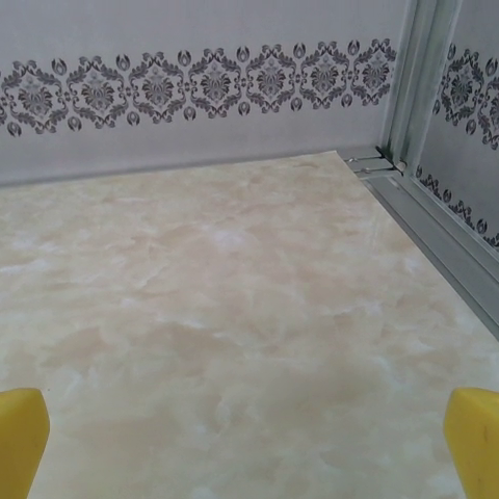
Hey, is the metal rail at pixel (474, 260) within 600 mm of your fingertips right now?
yep

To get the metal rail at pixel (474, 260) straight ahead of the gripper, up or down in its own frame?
down

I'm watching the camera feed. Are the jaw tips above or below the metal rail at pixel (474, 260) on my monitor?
below

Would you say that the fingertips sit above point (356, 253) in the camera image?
nope

